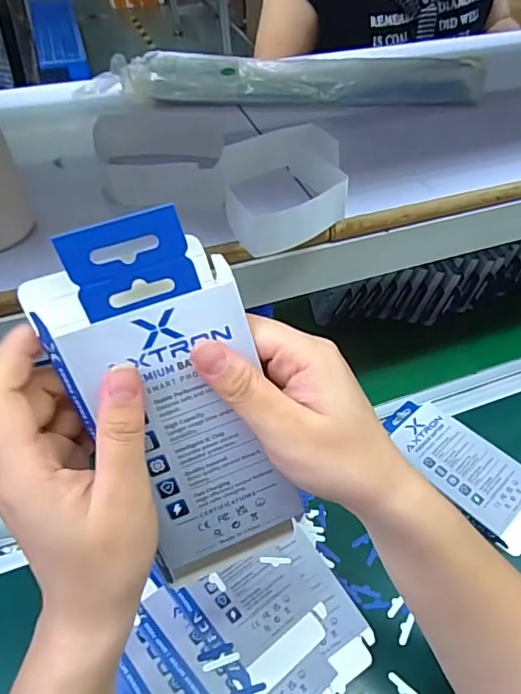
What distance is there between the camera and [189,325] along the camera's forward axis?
9.11 inches

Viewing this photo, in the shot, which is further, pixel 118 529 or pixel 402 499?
pixel 402 499

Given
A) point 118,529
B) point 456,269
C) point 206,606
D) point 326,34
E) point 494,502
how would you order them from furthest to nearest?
point 326,34 → point 456,269 → point 494,502 → point 206,606 → point 118,529

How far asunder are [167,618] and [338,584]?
135mm

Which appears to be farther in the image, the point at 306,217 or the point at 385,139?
the point at 385,139

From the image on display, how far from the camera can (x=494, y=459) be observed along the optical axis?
1.524 ft

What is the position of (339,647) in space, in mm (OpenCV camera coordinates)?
(60, 228, 363)

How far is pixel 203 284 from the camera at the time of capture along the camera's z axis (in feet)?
0.749

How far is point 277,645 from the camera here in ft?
1.169

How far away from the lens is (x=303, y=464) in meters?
0.235

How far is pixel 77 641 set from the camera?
0.222m

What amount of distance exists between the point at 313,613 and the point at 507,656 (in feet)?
0.530

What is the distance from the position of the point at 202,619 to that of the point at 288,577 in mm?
74

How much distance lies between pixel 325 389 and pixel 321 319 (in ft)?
1.291

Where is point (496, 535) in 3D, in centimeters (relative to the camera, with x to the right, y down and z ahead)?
(20.7, 16.5, 41.7)

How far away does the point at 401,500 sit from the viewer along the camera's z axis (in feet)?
0.779

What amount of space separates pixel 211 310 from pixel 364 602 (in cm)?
30.0

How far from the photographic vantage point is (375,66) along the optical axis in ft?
1.723

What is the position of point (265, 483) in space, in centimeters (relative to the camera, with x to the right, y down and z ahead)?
(0.3, 7.2, 26.4)

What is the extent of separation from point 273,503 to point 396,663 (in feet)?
0.685

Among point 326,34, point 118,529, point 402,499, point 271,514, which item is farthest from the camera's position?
point 326,34

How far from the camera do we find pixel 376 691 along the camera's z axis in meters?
0.351

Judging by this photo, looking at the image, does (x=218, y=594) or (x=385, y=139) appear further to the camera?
(x=385, y=139)
